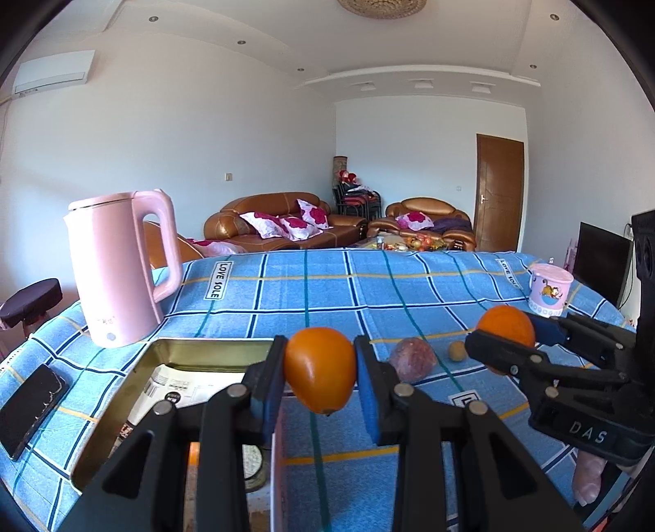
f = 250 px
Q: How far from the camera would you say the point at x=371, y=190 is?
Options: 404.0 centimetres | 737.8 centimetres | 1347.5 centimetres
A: 404.0 centimetres
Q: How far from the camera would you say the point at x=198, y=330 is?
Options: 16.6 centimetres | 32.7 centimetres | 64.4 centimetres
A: 32.7 centimetres
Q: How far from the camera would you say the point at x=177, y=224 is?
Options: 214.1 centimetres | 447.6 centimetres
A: 214.1 centimetres
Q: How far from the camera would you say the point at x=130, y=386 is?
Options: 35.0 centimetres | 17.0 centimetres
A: 17.0 centimetres
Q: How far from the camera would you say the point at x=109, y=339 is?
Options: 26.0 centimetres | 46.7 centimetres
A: 26.0 centimetres
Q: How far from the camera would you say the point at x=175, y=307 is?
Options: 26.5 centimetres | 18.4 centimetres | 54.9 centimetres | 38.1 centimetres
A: 38.1 centimetres
